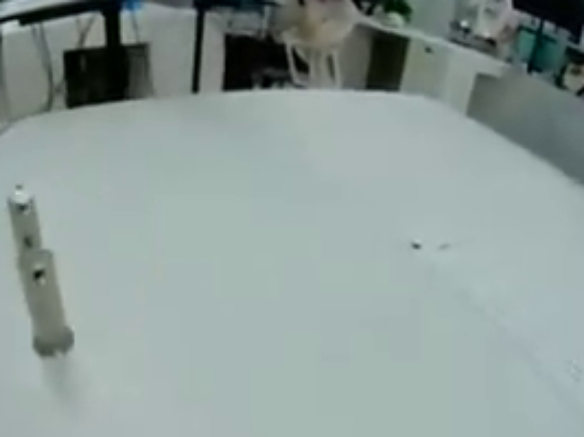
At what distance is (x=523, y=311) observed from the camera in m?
0.366

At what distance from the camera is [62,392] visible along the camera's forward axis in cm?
21.2

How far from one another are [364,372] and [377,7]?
4.706 m

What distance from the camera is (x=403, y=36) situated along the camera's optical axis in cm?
362.6

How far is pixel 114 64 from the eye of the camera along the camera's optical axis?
0.920 metres

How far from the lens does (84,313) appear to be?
26.8cm

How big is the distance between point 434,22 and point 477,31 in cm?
123.2

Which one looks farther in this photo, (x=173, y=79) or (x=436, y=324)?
(x=173, y=79)

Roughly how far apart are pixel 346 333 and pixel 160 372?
12.4 cm

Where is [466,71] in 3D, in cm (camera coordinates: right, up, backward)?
(139.0, 121.1, -335.5)

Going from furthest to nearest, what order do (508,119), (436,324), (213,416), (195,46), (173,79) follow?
(173,79), (195,46), (508,119), (436,324), (213,416)

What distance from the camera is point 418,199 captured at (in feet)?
1.686

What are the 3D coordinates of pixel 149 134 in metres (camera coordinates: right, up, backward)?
(-0.172, 0.111, -0.558)

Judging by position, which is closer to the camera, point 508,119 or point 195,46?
point 508,119

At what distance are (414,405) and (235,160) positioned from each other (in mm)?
344

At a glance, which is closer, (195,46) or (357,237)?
(357,237)

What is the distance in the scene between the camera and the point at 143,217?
381 mm

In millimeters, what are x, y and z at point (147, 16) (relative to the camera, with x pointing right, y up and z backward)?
(-595, 958, -1913)

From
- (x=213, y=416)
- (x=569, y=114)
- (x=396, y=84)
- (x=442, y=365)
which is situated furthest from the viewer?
(x=396, y=84)

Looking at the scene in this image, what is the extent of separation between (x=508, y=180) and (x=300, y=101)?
36.6cm

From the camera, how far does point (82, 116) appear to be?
0.600 metres

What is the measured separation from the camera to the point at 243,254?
35.5cm

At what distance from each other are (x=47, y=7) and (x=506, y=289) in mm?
725
